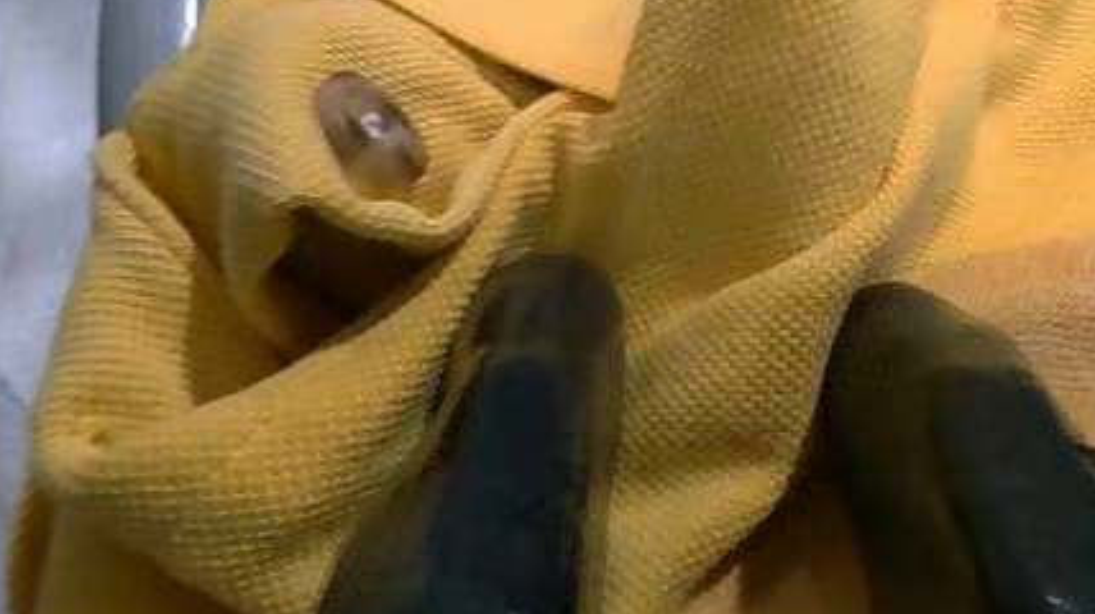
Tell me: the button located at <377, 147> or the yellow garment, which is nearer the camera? the button
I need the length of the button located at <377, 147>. 0.5 inches
